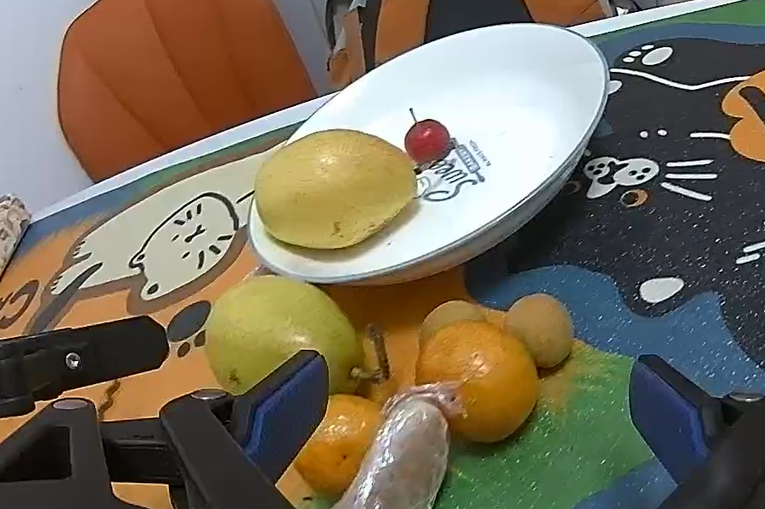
**Reading the image line by line, starting at the top like a page of text, which of the wrapped pomelo segment or the yellow pear comes later?**
the wrapped pomelo segment

**With view-space z negative in front of the camera, would the wrapped pomelo segment or the small red cherry-like fruit at 428,139 have a z of greater magnitude? Answer the wrapped pomelo segment or the small red cherry-like fruit at 428,139.**
the small red cherry-like fruit

**If the camera wanted to lean toward the white plate at 535,91, which way would it lean, left or right?**
right

**With y growing downward, would a filter keeping objects whose y is smaller than the y of the yellow pear keep the wrapped pomelo segment?**
no

